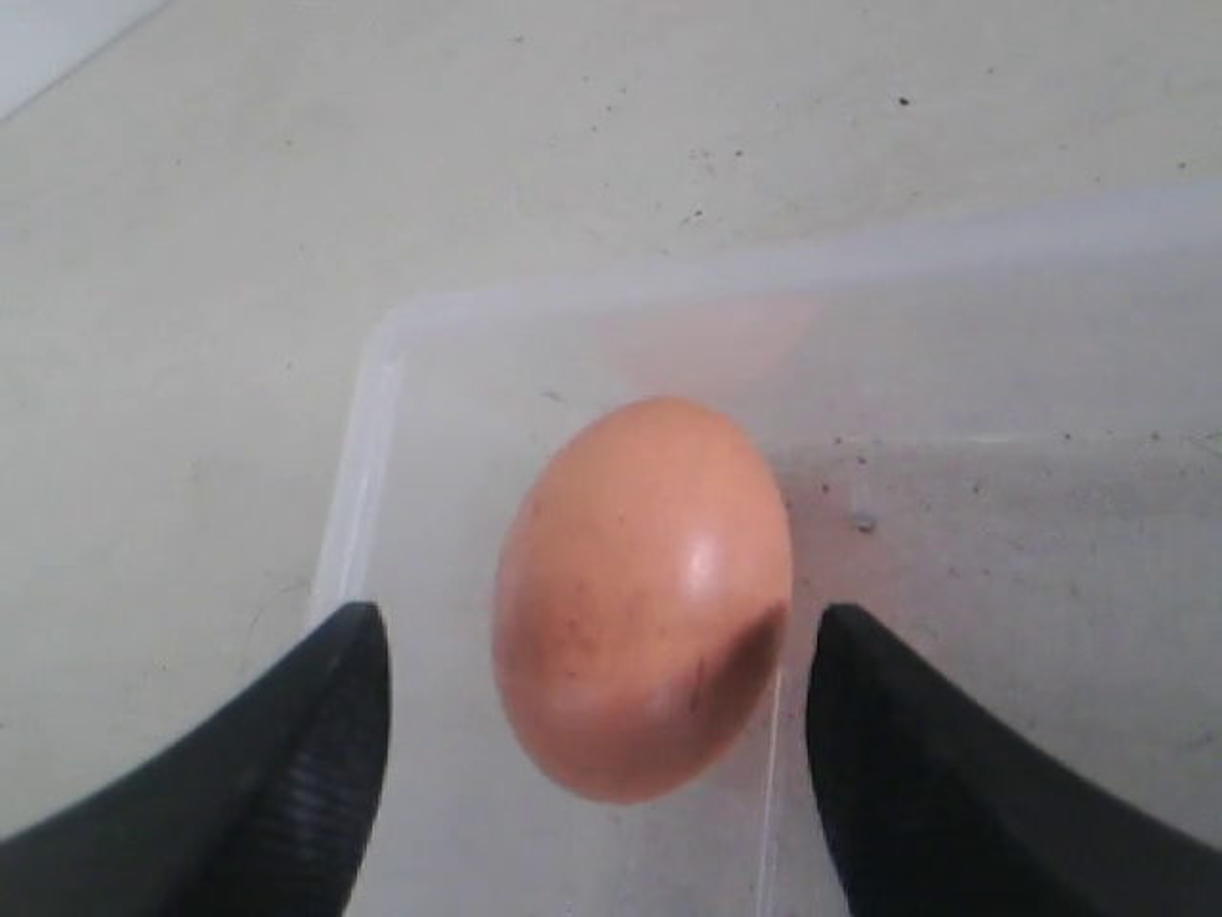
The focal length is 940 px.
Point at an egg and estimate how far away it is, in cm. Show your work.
Pixel: (640, 598)
Edges: (604, 801), (679, 399)
Size in the image = sqrt((679 - 604)^2 + (801 - 399)^2) = 409 px
True size ≈ 5.5 cm
Distance from the camera = focal length * true size / size in the image = 940 * 5.5 / 409 = 12.6 cm
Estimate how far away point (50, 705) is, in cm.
29.5
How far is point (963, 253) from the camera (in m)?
0.153
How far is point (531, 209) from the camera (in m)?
0.217
